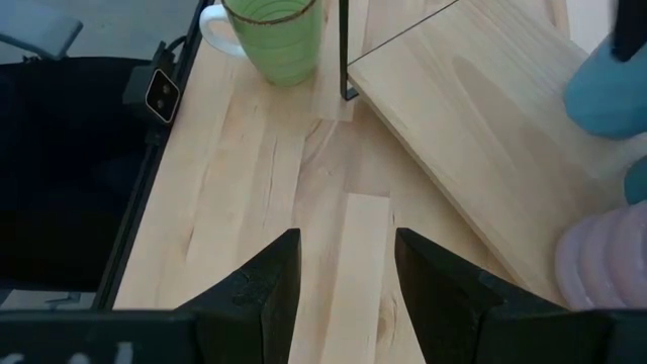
Of the pair the spot at column 221, row 93 and the spot at column 505, row 338, the one farther out is the spot at column 221, row 93.
Of the pair the spot at column 252, row 132 and the spot at column 443, row 179, the one farther out is the spot at column 252, row 132.
Of the pair the spot at column 416, row 148 and the spot at column 321, row 143, the one farther out is the spot at column 321, row 143.
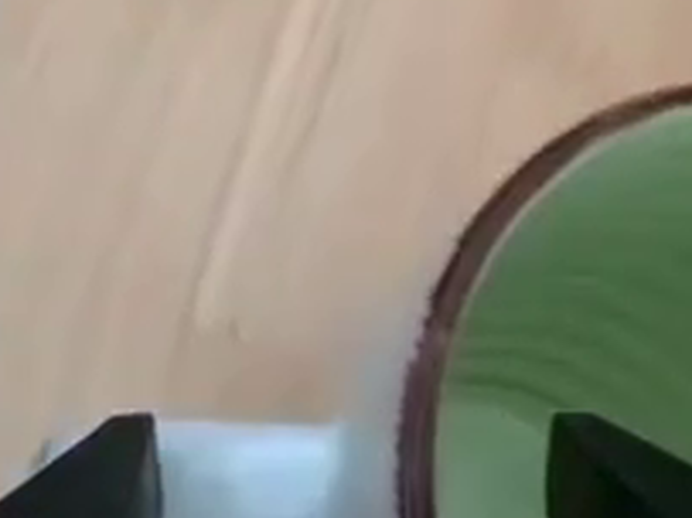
Of the pair the spot at column 652, row 318 and the spot at column 175, row 28, the one farther out is the spot at column 175, row 28.
Of the pair the spot at column 424, row 475 and the spot at column 315, row 230, the one farther out is the spot at column 315, row 230.
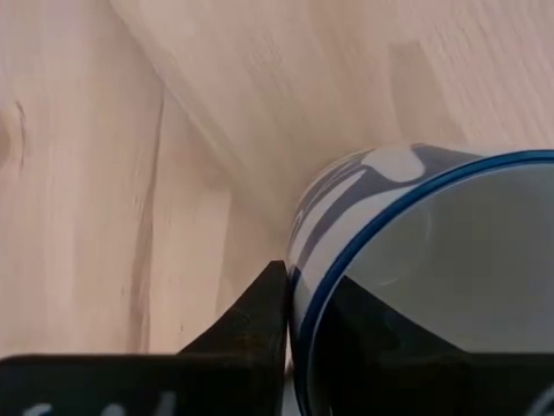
Of the pair the spot at column 536, row 292 and the spot at column 413, row 87, the one farther out is the spot at column 413, row 87.
Of the pair the spot at column 409, row 394 and the spot at column 292, row 53, the one farther out is the spot at column 292, row 53.
